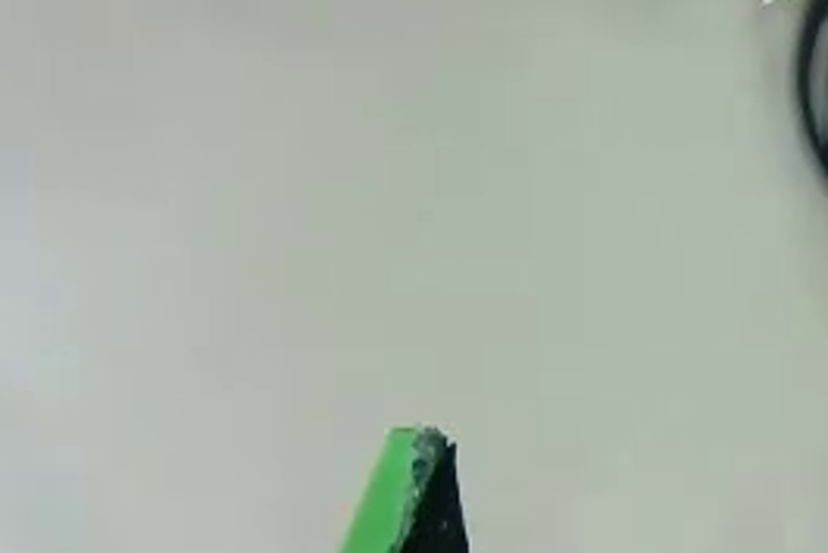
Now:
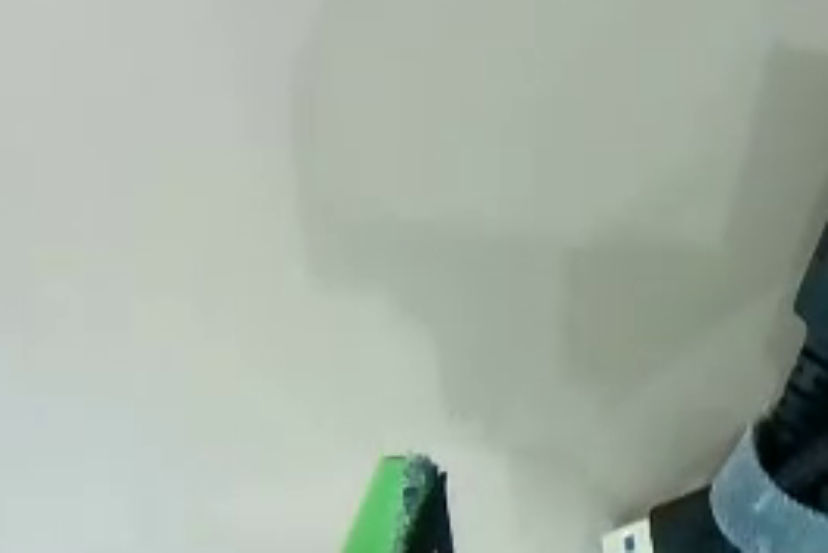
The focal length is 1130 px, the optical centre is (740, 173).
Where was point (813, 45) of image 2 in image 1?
out of view
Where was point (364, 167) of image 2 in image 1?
out of view
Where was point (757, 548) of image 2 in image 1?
out of view
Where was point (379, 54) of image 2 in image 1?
out of view
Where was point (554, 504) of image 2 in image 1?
out of view
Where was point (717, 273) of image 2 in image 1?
out of view
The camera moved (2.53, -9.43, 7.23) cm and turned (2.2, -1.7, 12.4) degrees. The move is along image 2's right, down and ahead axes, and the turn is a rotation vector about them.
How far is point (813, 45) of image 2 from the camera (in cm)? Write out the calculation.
Same point in image 1: out of view, so can't triangulate
Estimated depth ~ 13.6 cm
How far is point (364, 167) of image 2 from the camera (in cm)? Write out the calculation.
Same point in image 1: out of view, so can't triangulate
Estimated depth ~ 14.7 cm
